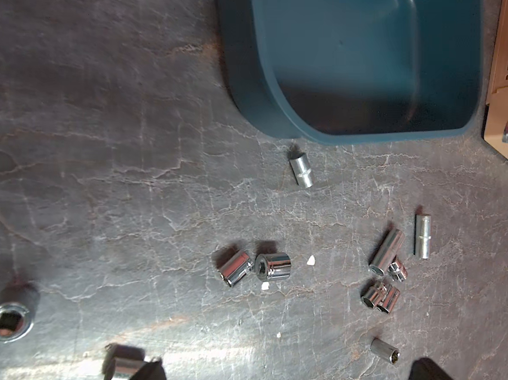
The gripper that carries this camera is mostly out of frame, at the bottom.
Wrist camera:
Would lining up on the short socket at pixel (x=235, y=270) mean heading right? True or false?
false
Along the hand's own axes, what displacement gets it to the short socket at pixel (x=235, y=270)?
left by 3.5 cm, down by 3.4 cm, forward by 9.5 cm
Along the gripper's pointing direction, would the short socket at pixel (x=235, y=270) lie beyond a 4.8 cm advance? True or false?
true
